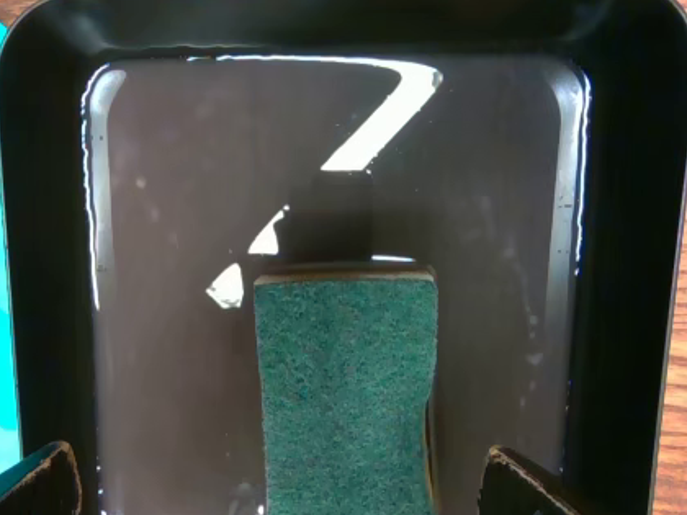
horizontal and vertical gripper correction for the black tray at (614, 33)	Right by 9.4 cm, up by 7.3 cm
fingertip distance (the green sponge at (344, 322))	7.0 cm
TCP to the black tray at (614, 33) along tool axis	9.2 cm
